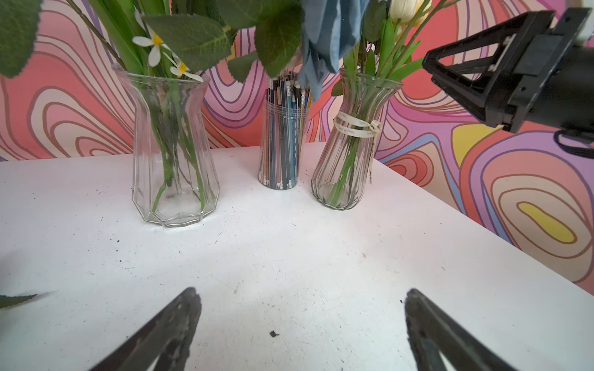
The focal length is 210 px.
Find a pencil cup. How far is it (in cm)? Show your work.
Location: (283, 125)
Endpoints: (279, 189), (286, 107)
Size in the image = √((286 − 279)² + (189 − 107)²) = 82 px
True size ≈ 14.5 cm
Depth = focal length × true size / size in the image = 210 × 14.5 / 82 = 37.1 cm
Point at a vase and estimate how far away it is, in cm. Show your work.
Location: (176, 187)
Endpoints: (161, 77), (175, 226)
Size in the image = √((175 − 161)² + (226 − 77)²) = 150 px
True size ≈ 17.9 cm
Depth = focal length × true size / size in the image = 210 × 17.9 / 150 = 25.1 cm
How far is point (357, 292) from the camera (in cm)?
26.0
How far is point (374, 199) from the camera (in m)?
0.44
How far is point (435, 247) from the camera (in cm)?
35.6
